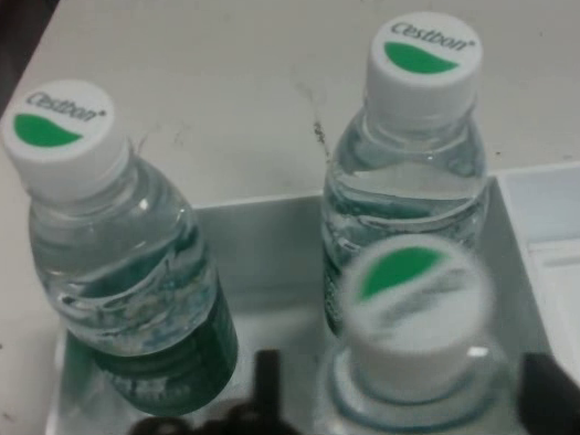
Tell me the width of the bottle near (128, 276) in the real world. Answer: 54 millimetres.
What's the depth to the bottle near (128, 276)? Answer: 216 millimetres.
